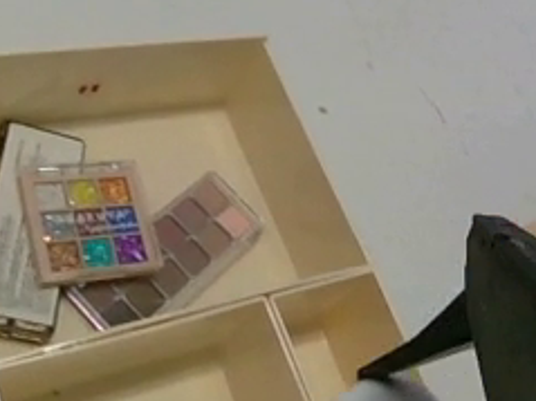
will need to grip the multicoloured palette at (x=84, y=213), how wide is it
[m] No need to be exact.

0.06 m

